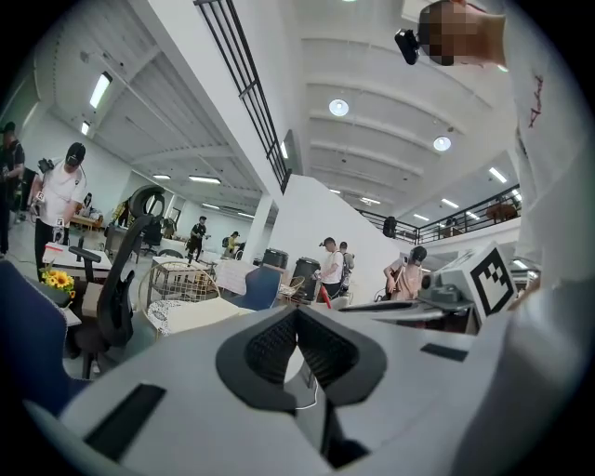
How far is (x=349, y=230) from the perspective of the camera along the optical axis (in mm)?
3874

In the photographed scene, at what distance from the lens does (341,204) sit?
4047 millimetres

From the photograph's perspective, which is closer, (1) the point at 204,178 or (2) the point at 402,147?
(1) the point at 204,178

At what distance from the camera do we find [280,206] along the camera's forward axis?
423.1cm

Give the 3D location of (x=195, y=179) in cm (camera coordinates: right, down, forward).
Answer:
(-268.8, -152.3, 313.4)

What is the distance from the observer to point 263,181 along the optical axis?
2.875 metres

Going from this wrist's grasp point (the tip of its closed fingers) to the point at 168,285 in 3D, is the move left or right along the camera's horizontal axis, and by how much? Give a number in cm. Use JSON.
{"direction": "left", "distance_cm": 165.0}

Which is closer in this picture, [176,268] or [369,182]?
[176,268]

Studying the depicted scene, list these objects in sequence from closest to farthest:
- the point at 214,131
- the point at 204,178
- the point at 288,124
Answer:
the point at 214,131 < the point at 204,178 < the point at 288,124

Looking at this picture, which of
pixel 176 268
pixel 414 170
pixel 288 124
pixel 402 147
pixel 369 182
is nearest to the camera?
pixel 176 268

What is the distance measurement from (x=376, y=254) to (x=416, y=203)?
4.926 m

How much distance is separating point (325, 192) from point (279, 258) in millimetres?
2450

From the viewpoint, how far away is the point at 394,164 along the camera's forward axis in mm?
4965

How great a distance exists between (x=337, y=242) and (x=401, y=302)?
3829mm

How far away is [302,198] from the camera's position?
13.828 feet

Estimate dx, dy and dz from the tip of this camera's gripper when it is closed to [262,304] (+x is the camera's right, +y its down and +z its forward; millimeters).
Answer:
(-365, 663, 1269)

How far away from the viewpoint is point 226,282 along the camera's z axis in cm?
185.8

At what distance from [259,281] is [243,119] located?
87.80 inches

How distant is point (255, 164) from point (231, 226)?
360.2 centimetres

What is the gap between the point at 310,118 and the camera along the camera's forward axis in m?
4.387

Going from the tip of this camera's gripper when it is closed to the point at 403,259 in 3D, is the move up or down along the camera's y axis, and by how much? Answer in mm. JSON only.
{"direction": "down", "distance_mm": 251}

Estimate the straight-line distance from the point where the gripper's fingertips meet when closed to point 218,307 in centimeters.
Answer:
55.5

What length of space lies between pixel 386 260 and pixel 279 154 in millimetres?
4264

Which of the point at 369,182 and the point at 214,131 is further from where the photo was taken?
the point at 369,182

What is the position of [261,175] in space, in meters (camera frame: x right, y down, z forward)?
(-0.715, -1.272, 2.717)

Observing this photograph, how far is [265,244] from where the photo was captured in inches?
203.50

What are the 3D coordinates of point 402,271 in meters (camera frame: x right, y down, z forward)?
(1.379, 0.460, 1.556)
